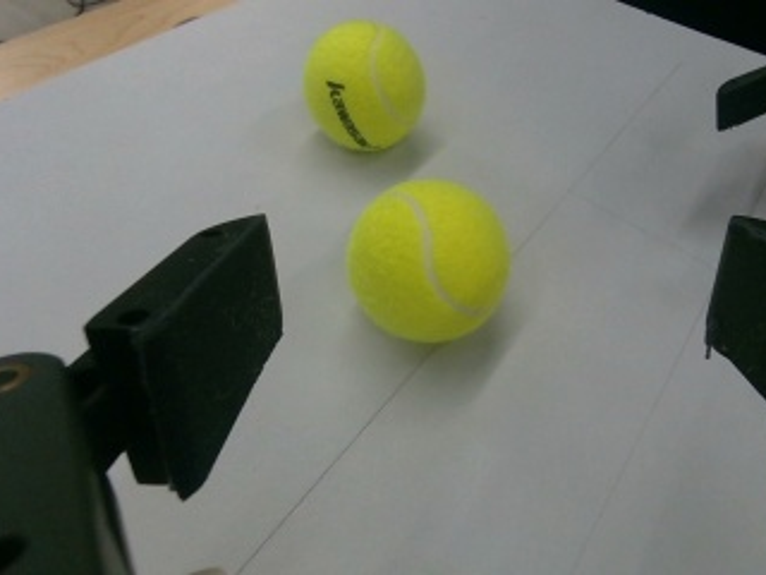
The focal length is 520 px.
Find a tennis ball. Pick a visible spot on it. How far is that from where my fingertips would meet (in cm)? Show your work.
Where the fingertips would meet: pixel (484, 265), depth ≈ 10.8 cm
Tennis ball: pixel (429, 262), depth ≈ 18.6 cm
Forward = object depth − fingertip depth = 18.6 − 10.8 = 7.8 cm
Right of the fingertips ≈ -1.6 cm
Down from the fingertips ≈ -0.4 cm
Total distance = √(forward² + right² + down²) = √(7.8² + (-1.6)² + (-0.4)²) = 8.0 cm
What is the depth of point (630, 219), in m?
0.292
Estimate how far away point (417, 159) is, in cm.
30.4
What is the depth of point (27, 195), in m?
0.260
